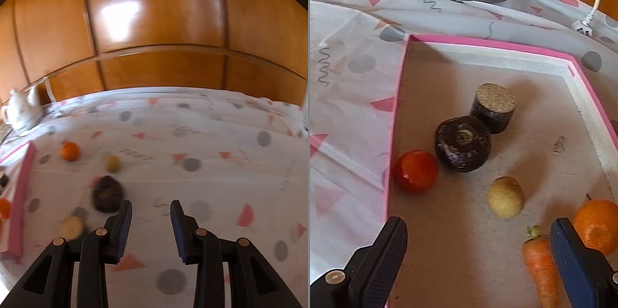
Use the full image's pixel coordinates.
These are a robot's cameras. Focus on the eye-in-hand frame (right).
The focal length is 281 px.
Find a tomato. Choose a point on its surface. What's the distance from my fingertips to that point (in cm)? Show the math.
Where the fingertips would meet: pixel (477, 220), depth: about 13.1 cm
Tomato: pixel (416, 171), depth: about 17.2 cm
Forward = object depth - fingertip depth = 17.2 - 13.1 = 4.1 cm
Right of the fingertips: about -3.8 cm
Down from the fingertips: about -2.0 cm
Distance = sqrt(forward^2 + right^2 + down^2) = sqrt(4.1^2 + (-3.8)^2 + (-2.0)^2) = 5.9 cm
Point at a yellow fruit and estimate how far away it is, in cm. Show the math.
Position in the image: (506, 196)
Edges: (500, 176), (510, 217)
Span in pixels = sqrt((510 - 500)^2 + (217 - 176)^2) = 42 px
True span: about 2.8 cm
Depth = focal length * true span / span in pixels = 281 * 2.8 / 42 = 18.7 cm
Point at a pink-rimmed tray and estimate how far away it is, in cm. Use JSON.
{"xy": [571, 149], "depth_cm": 24.5}
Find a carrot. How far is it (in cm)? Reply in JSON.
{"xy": [541, 270], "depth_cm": 15.8}
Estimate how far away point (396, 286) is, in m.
0.148
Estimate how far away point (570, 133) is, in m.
0.258
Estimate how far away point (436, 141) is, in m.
0.197
